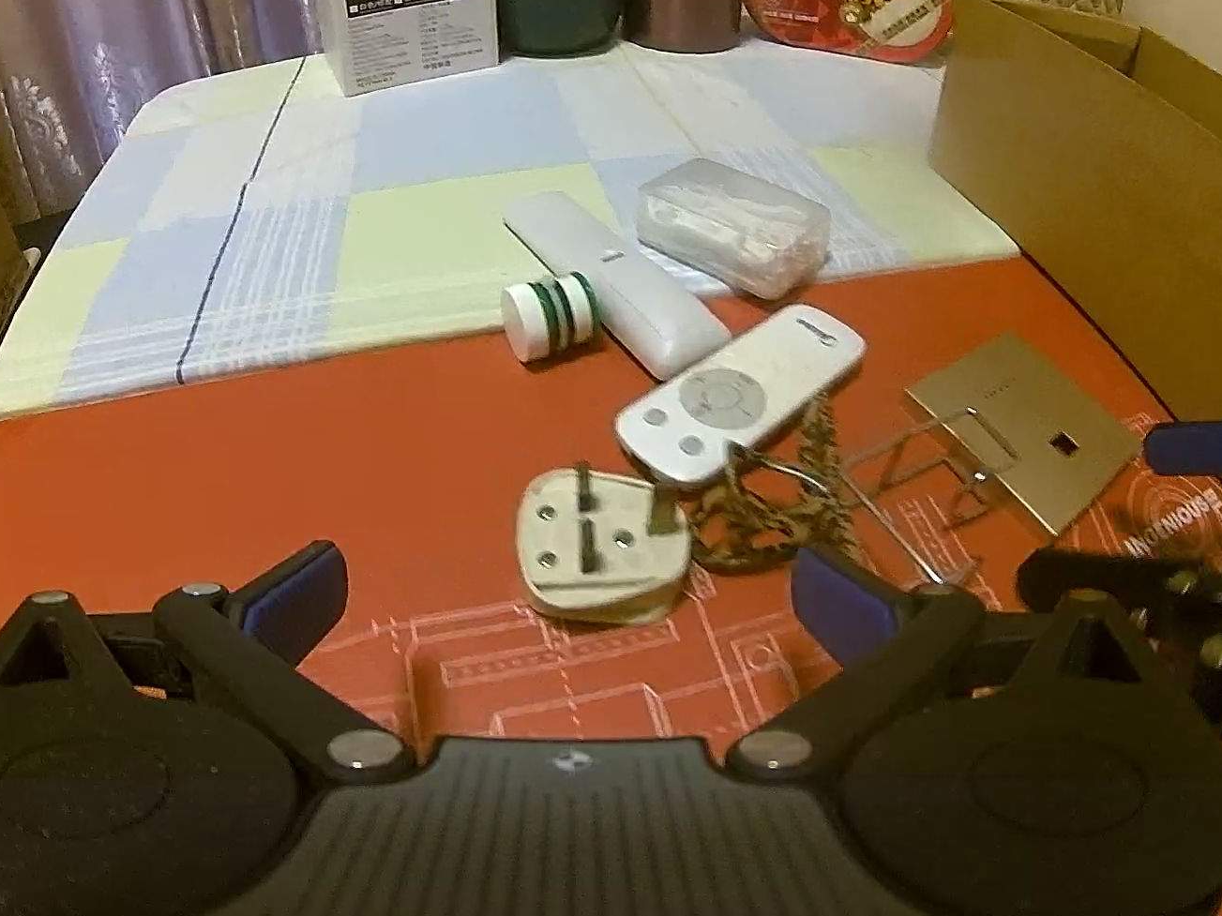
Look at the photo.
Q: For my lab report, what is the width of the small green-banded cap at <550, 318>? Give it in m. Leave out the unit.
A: 0.038
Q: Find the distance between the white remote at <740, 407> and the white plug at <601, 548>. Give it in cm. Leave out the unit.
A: 8.1
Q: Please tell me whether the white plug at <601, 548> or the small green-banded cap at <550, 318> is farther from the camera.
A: small green-banded cap
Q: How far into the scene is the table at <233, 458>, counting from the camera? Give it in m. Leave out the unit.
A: 0.251
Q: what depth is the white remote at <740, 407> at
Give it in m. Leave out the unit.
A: 0.248
